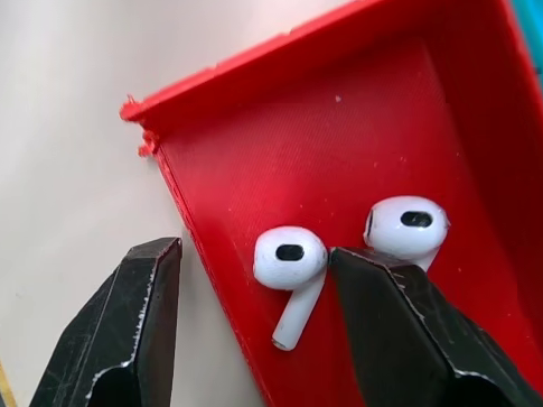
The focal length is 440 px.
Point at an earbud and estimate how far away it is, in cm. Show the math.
Pixel: (291, 256)
Edge pixels: (279, 348), (294, 227)
Apparent size = √((294 − 279)² + (348 − 227)²) = 122 px
Real size ≈ 3.0 cm
Distance from the camera = focal length × real size / apparent size = 440 × 3.0 / 122 = 10.8 cm
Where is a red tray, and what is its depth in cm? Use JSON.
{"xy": [403, 93], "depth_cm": 10.5}
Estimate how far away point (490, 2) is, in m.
0.074
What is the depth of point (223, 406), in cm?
11.4
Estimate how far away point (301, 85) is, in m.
0.106
